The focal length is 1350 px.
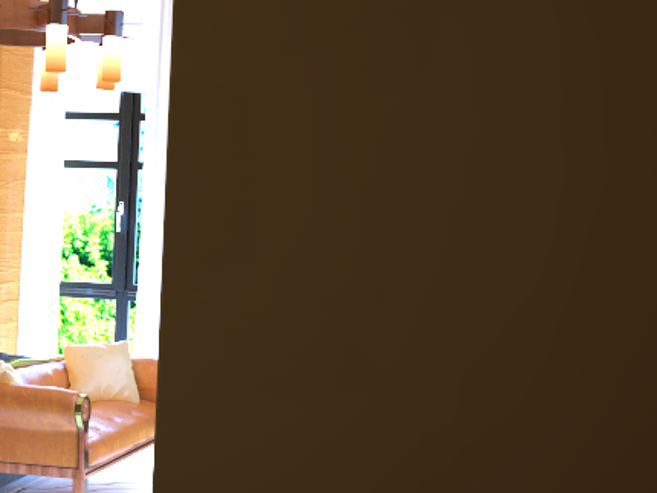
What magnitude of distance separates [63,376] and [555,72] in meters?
4.44

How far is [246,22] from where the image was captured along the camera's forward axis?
2921 millimetres

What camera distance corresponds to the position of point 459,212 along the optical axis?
2.85 m

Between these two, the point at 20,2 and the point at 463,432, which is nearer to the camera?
the point at 463,432

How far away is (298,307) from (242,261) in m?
0.16

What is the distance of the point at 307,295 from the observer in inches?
114

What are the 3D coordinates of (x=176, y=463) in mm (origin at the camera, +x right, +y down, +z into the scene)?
(-331, 471, 2946)

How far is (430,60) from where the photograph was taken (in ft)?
9.38

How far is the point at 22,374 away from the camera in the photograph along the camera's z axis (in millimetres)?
6305

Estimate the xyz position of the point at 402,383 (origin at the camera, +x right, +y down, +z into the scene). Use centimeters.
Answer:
(15, 29, 287)

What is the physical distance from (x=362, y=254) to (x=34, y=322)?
5.34 meters

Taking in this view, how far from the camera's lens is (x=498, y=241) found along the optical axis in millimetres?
2840

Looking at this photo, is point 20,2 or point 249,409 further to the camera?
point 20,2

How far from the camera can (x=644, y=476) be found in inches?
110

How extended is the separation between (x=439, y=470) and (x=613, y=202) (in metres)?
0.66

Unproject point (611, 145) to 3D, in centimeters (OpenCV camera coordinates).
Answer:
(57, -21, 280)

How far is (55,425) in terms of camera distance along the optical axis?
558 centimetres

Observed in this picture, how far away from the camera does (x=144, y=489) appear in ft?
21.9

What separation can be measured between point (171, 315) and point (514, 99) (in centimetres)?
86

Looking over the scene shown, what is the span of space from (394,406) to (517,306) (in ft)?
1.08
